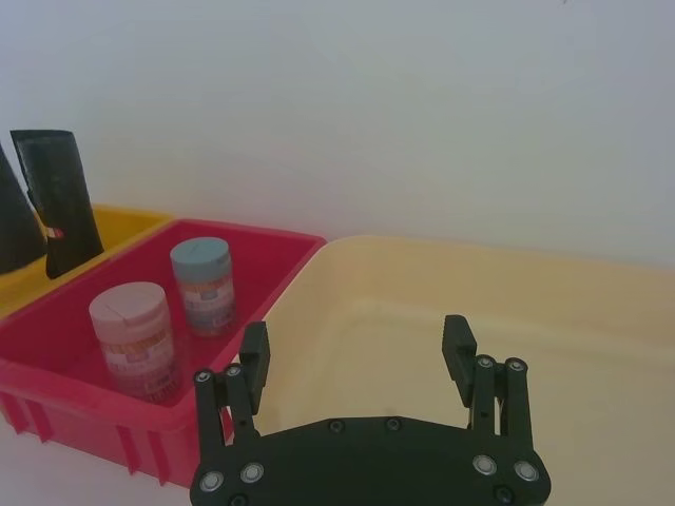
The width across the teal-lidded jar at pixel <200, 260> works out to 1.7 inches.
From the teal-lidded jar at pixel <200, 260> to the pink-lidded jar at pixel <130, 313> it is 3.1 inches.
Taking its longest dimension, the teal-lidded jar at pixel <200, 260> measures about 3.5 inches.
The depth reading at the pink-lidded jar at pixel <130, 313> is 10.8 inches.
